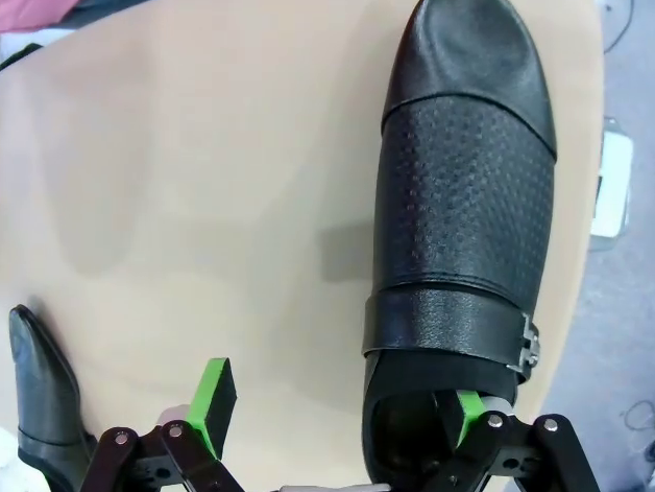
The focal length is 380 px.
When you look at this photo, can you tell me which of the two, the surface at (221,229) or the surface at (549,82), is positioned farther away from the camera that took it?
Looks like the surface at (221,229).
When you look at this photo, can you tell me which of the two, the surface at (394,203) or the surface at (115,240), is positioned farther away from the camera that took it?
Looks like the surface at (115,240).
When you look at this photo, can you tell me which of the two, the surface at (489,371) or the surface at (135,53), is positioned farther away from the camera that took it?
Looks like the surface at (135,53).
